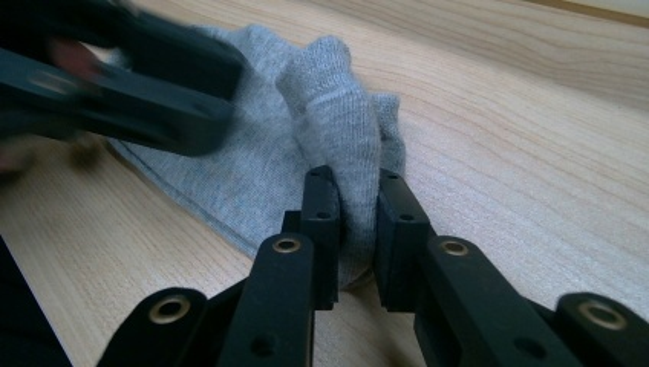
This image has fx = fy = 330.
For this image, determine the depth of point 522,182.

About 10.7 centimetres.

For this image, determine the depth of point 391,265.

About 7.4 centimetres.

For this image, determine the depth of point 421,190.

About 11.4 centimetres.

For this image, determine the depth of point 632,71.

About 11.8 centimetres.

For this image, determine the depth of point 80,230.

About 13.8 centimetres.

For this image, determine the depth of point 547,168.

About 10.8 centimetres.

